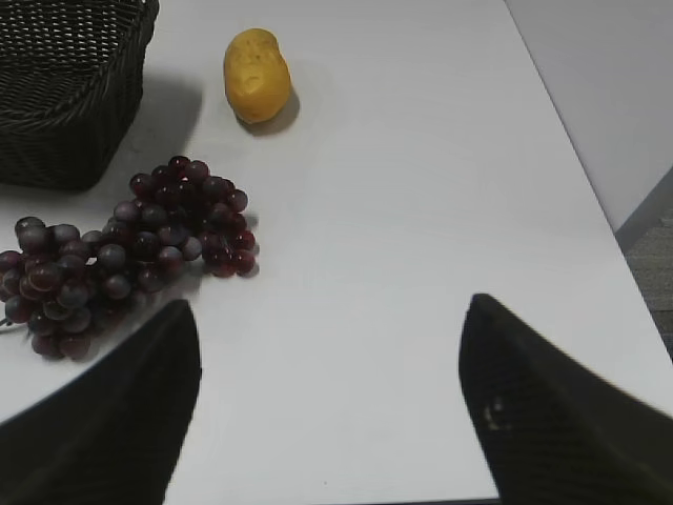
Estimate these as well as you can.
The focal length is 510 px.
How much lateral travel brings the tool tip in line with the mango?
left by 59 millimetres
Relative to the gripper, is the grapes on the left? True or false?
true
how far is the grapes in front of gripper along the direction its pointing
about 184 millimetres
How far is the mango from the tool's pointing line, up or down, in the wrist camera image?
up by 14 millimetres
